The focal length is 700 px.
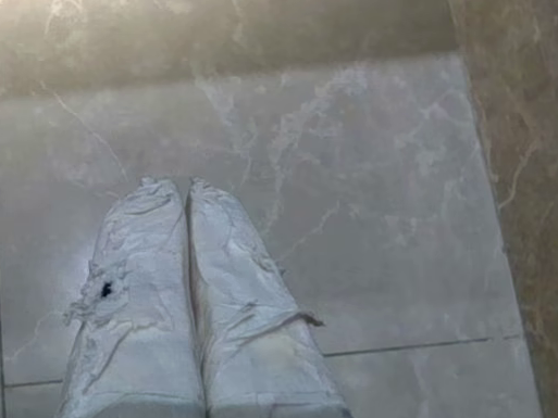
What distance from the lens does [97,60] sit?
0.805 m

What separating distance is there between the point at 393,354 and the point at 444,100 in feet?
1.003

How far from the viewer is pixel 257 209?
816 millimetres

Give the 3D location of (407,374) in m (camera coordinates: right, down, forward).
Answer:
(0.132, 0.177, 0.793)

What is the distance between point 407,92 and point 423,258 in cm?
19.9

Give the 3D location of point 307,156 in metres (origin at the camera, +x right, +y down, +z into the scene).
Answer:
(0.028, -0.059, 0.840)

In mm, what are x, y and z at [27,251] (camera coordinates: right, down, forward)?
(-269, 45, 726)

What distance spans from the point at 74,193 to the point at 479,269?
45.3cm

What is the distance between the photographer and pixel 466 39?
0.903 meters

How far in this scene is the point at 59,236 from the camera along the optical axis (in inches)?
29.05

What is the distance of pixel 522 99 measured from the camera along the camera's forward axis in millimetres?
806

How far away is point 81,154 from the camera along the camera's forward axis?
2.532 ft

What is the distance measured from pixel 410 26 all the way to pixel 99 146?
0.404 metres

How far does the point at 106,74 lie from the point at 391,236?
0.370 metres

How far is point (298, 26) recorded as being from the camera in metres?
0.884

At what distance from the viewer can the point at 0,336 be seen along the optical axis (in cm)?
70.4

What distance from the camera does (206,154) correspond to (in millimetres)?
812

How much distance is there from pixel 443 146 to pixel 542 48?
0.151 m
